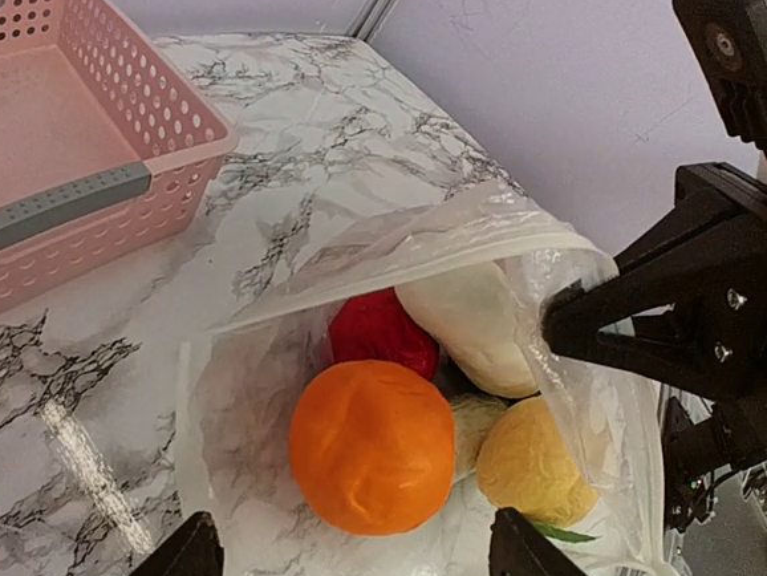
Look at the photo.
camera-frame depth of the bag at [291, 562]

Approximately 20.3 centimeters

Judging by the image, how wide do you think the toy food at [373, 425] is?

Approximately 6.8 centimeters

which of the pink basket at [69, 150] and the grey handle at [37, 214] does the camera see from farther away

The pink basket

